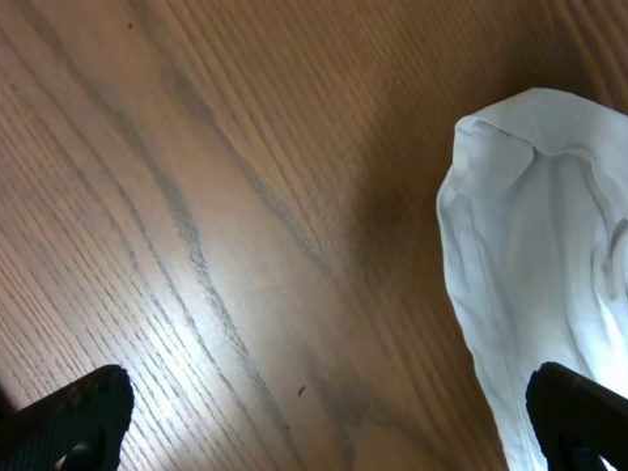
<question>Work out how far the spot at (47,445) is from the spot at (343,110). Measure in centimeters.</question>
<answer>20.8 centimetres</answer>
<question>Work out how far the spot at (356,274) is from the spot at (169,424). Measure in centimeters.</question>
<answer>14.2 centimetres</answer>
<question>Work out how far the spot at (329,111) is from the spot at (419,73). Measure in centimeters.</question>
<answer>5.5 centimetres</answer>
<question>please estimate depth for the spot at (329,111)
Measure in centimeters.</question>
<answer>24.0 centimetres</answer>
